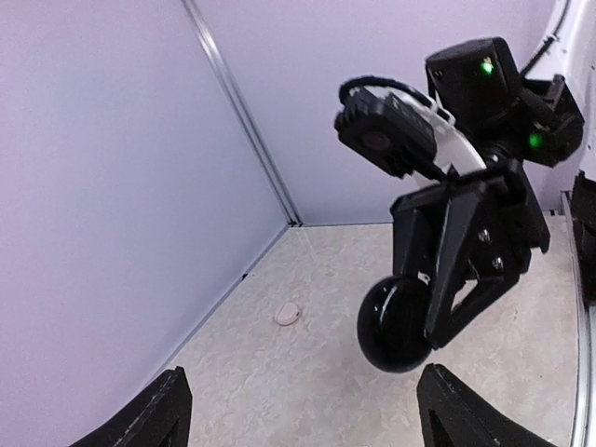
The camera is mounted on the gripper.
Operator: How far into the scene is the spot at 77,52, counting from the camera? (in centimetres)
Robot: 51.2 centimetres
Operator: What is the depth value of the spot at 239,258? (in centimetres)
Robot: 85.0 centimetres
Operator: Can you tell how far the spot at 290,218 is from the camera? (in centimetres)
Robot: 99.6 centimetres
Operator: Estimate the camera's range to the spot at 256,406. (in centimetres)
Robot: 45.3 centimetres
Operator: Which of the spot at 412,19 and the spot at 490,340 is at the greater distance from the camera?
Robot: the spot at 412,19
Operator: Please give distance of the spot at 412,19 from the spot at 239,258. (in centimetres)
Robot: 69.1 centimetres
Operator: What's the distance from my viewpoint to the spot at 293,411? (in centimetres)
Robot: 42.2 centimetres
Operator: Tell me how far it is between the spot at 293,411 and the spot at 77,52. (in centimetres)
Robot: 77.9 centimetres
